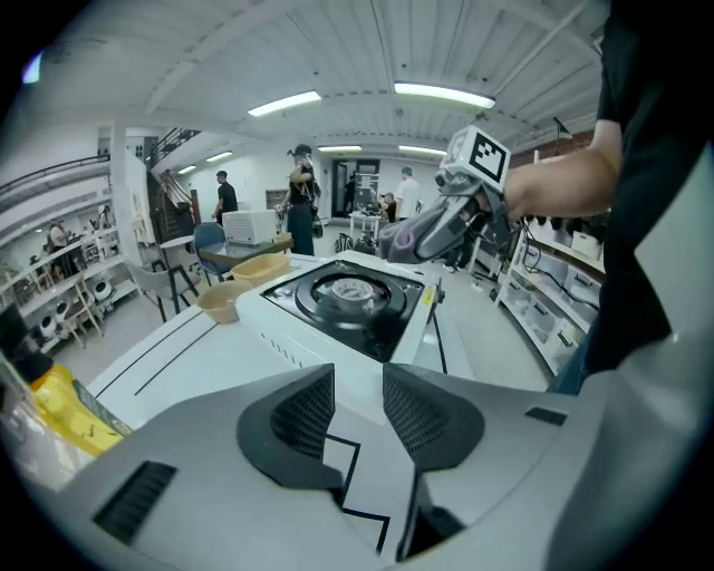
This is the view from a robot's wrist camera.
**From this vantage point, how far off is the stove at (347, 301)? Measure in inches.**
Maybe 10.3 in.

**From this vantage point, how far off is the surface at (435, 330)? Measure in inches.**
Maybe 14.8 in.

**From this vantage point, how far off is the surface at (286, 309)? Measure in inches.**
Maybe 8.9 in.

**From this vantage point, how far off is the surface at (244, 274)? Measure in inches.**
Maybe 17.5 in.

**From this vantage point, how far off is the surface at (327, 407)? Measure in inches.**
Maybe 3.8 in.

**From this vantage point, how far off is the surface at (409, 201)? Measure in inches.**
Maybe 111.3 in.

